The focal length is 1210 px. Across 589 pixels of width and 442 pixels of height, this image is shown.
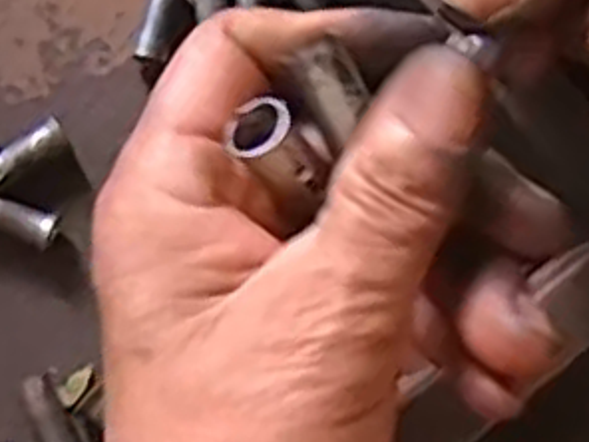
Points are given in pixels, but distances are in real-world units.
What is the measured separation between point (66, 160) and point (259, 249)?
117 mm

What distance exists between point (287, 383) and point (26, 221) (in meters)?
0.136

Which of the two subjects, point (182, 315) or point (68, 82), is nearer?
point (182, 315)

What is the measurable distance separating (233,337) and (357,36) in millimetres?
63

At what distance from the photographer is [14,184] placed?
12.55 inches

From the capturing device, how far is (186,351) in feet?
0.695

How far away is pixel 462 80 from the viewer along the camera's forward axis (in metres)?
0.214

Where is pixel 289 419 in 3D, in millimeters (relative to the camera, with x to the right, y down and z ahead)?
(-1, 33, 204)

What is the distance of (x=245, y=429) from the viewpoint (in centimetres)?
20.4

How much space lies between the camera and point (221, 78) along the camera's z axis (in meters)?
0.228

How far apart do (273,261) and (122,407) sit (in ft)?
0.121

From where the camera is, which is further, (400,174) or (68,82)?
(68,82)

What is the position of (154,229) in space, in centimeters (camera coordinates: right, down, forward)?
(-2.5, 0.2, 21.9)

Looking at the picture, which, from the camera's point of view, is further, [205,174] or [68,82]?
[68,82]

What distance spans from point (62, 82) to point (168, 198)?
125mm

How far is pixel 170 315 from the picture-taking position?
8.45 inches

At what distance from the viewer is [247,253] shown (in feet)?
0.722

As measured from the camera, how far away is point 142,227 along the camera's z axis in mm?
220

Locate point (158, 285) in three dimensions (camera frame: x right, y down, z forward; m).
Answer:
(-0.024, 0.012, 0.216)

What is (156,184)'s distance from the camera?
0.222 metres

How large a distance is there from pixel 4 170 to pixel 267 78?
0.364ft
